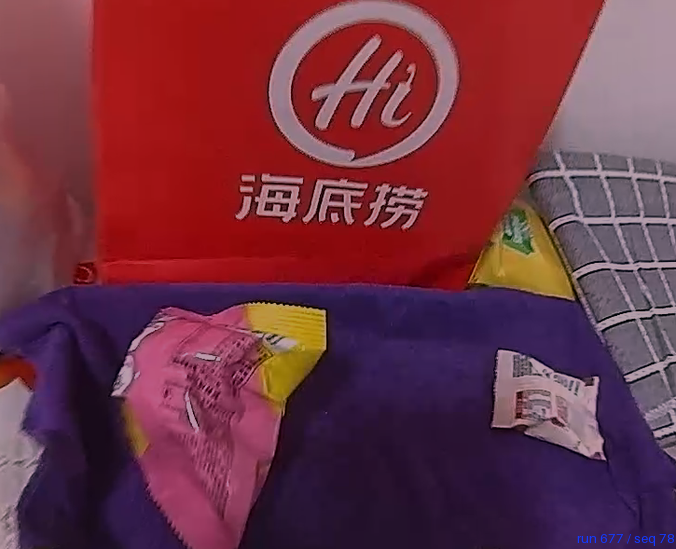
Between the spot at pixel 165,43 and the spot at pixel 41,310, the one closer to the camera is the spot at pixel 165,43.
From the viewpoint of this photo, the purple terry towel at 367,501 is 260 millimeters away.
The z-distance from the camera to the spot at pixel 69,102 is 300 millimeters.
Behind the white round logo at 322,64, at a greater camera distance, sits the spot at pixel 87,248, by 87 millimeters.
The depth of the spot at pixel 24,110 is 291 millimeters.
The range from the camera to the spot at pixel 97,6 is 184 millimeters.
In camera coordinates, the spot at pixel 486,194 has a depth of 308 millimeters.
